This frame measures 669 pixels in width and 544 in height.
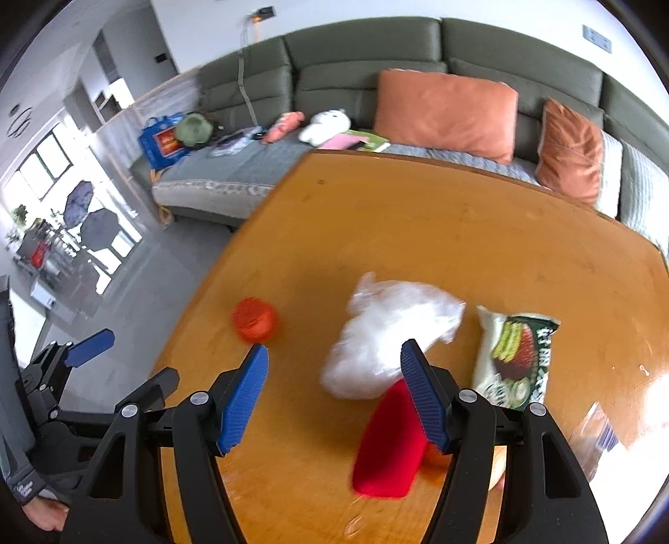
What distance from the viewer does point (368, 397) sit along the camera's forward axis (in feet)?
0.530

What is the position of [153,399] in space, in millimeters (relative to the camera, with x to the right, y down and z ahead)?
(-97, 62, 101)

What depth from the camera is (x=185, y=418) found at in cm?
6.0

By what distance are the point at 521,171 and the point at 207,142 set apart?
158.2 centimetres

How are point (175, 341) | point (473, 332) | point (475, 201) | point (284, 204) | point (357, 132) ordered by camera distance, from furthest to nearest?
point (357, 132) > point (284, 204) > point (475, 201) > point (175, 341) > point (473, 332)

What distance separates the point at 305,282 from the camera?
256 mm

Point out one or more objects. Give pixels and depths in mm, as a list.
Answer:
- white bag (388, 343): 159 mm
- table (417, 217): 277 mm
- green-and-white snack packet (514, 360): 147 mm
- cap (255, 320): 206 mm

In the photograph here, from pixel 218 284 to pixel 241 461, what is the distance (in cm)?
19.2

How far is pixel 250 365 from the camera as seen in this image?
0.095 m

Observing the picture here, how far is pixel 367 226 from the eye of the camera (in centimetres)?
28.3

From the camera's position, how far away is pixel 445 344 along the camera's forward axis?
19.6 centimetres

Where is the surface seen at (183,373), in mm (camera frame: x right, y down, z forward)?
(-156, 95, 220)

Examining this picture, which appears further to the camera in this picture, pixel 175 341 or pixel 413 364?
pixel 175 341

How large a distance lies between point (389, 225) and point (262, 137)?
112.1cm

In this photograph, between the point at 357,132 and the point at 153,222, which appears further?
the point at 153,222

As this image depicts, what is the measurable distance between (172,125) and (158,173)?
12.79 inches

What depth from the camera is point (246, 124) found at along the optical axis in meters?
1.174

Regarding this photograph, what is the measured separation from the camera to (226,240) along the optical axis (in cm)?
133.6
